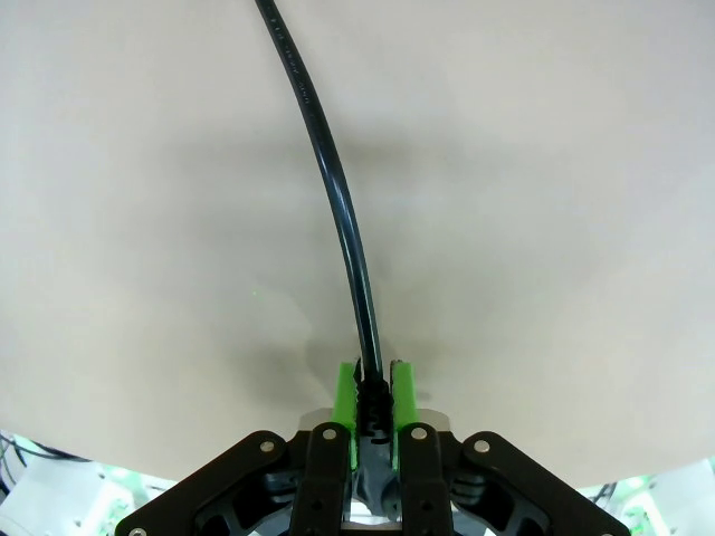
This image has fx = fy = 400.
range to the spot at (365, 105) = 15 cm
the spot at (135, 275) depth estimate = 18 cm
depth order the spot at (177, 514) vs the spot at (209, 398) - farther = The spot at (209, 398)
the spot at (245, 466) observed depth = 9 cm
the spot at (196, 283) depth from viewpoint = 18 cm
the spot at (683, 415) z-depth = 19 cm
